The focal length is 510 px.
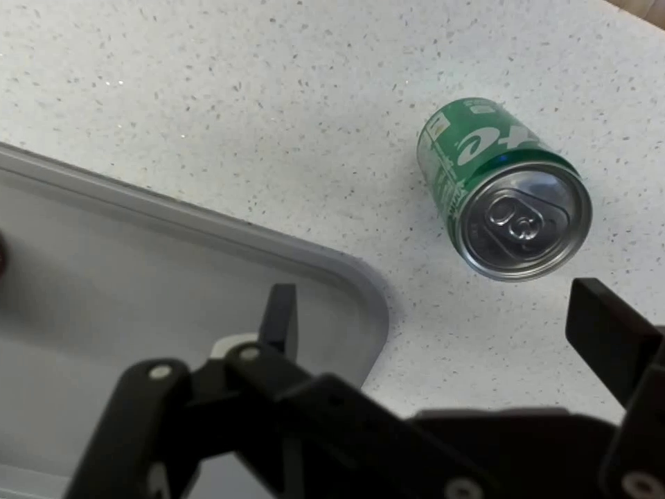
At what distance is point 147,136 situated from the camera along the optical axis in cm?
28.7

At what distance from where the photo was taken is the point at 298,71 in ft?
0.890

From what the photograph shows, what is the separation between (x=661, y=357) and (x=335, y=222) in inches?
8.54

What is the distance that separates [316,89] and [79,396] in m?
0.278

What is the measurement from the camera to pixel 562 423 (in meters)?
0.095

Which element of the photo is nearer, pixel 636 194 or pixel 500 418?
pixel 500 418

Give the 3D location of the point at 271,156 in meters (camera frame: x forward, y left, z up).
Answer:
(0.294, 0.035, 0.054)

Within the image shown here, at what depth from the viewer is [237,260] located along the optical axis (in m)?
0.318

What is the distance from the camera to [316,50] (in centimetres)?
26.7

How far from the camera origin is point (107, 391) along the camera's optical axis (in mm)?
369

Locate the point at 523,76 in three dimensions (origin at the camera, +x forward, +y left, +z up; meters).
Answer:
(0.274, -0.103, 0.093)

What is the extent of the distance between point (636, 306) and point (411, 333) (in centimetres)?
15.3

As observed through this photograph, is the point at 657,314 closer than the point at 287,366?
No

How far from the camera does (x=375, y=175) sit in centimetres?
29.9

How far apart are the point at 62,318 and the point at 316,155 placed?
0.202 m

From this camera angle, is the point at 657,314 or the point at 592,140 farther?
the point at 657,314

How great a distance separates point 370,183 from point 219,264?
0.107 meters

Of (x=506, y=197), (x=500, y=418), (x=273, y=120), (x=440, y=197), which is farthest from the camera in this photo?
(x=273, y=120)

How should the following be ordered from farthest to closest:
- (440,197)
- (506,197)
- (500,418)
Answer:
(440,197)
(506,197)
(500,418)

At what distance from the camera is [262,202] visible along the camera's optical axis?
1.010 feet

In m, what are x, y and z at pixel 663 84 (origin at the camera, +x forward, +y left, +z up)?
(0.277, -0.181, 0.090)

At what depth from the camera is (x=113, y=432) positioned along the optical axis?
0.092m

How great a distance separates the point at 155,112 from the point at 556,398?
0.343 meters
